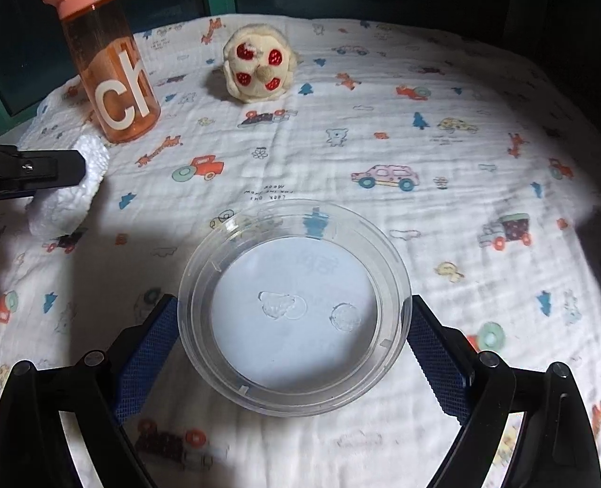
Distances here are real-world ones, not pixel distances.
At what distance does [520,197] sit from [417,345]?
192mm

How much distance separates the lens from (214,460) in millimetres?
116

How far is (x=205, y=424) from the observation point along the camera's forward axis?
128 mm

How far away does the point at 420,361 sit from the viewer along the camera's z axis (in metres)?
0.10

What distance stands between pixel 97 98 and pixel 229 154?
0.16 m

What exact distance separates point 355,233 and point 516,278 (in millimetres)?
133

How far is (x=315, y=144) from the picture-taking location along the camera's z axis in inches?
9.53

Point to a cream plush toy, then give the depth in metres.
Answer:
(258,66), 0.238 metres

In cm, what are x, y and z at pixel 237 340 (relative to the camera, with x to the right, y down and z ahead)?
(-2.5, 3.9, 11.1)

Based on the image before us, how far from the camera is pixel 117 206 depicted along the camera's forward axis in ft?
0.71

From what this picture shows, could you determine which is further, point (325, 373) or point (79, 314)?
point (79, 314)

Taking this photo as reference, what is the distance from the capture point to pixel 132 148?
0.26m

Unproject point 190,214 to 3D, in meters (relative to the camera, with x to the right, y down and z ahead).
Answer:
(-0.082, -0.021, 0.206)

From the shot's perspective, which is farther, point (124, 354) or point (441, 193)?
point (441, 193)

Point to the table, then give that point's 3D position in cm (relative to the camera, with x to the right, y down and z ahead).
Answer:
(478,149), at (17.4, -8.7, 23.2)

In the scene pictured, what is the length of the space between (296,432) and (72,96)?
61.9 centimetres

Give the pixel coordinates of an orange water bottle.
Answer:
(105, 54)

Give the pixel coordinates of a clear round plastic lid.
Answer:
(294, 314)

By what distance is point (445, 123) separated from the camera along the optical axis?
0.839 feet

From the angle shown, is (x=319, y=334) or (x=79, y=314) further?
(x=79, y=314)

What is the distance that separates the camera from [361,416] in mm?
129
